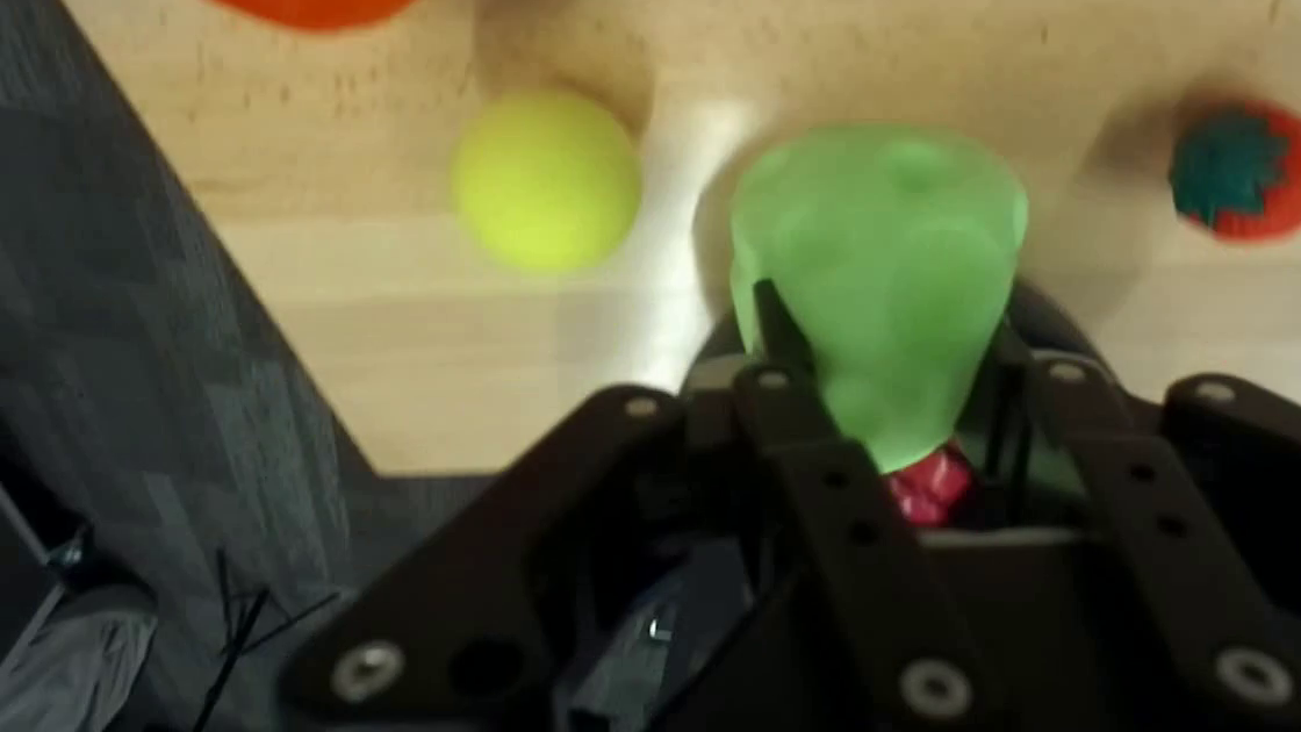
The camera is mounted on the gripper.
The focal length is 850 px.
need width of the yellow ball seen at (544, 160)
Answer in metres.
0.055

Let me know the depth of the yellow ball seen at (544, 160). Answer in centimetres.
24.4

